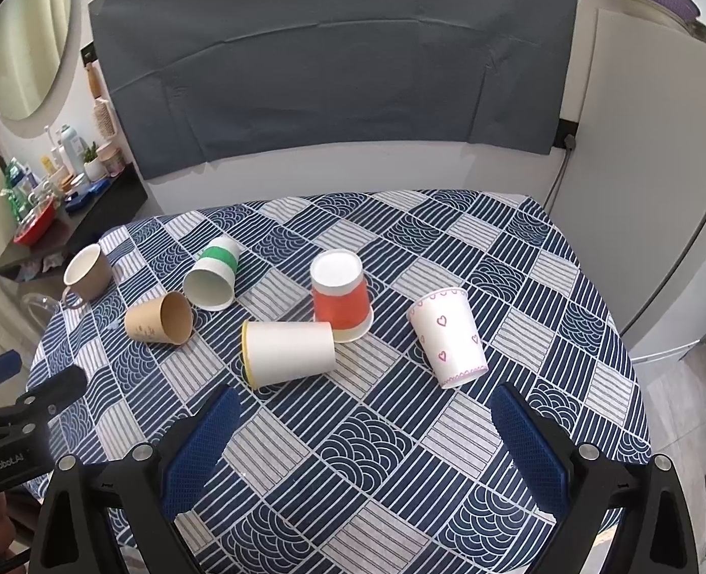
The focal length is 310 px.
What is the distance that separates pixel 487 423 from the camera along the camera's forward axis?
280 millimetres

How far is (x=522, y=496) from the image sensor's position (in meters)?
0.22

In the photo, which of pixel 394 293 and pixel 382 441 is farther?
pixel 394 293

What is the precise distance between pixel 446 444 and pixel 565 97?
2.678 feet

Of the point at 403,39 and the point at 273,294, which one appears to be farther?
the point at 403,39

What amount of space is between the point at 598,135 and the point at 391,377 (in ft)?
2.45

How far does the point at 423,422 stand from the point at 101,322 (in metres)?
0.52

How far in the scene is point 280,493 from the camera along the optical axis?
0.809 ft

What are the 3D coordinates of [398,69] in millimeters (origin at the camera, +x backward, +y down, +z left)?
(-540, -463, -93)

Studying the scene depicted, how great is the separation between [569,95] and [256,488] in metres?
0.97

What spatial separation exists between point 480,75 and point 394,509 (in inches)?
30.73

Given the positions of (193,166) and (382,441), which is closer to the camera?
(382,441)

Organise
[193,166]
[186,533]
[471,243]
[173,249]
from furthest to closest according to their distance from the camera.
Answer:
1. [193,166]
2. [173,249]
3. [471,243]
4. [186,533]

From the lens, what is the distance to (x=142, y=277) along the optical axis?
1.499ft

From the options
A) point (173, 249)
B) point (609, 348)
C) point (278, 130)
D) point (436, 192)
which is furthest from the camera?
point (278, 130)

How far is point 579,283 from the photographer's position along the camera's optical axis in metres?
0.39

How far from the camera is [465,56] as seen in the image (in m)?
0.50

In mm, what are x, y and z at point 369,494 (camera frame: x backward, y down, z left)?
(-244, 193, -15)

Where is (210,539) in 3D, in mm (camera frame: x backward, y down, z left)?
(-208, 247, 145)

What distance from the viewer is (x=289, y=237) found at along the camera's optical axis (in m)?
0.49

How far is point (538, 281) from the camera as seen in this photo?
0.40 metres

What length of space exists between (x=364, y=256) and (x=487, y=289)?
0.18 metres

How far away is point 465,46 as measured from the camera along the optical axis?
0.48m
